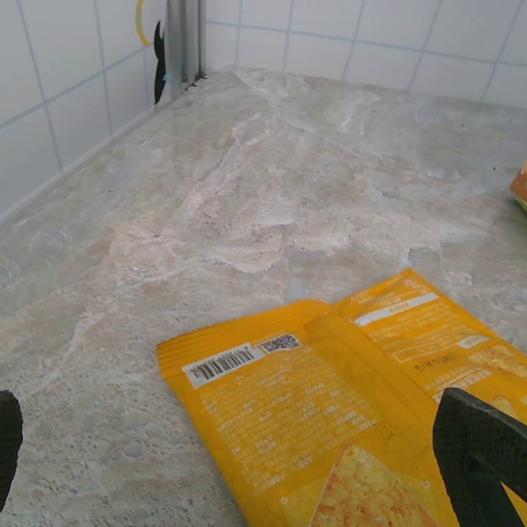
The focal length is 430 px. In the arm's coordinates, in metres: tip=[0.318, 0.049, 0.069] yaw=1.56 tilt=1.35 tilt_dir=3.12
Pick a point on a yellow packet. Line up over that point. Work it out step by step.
Yellow packet: at (356, 406)
Spot straight below the gripper: (220, 524)
Error right in the image ≈ 0.046 m
Error up in the image ≈ 0.028 m
Image right, in the arm's axes = (cos(yaw), sin(yaw)) = (cos(1.56), sin(1.56)) = (0.011, 1.000)
Image up, in the arm's axes = (-sin(yaw), cos(yaw)) = (-1.000, 0.011)
Move = error right × image right + error up × image up = 0.046 × (0.011, 1.000) + 0.028 × (-1.000, 0.011) = (-0.027, 0.046) m
New position = tip + move = (0.318, 0.049) + (-0.027, 0.046) = (0.291, 0.095) m
Distance to move = √((-0.027)² + 0.046²) = 0.053 m
Lined up before moving (within 0.02 m)? 0.053 ≥ 0.02, so no
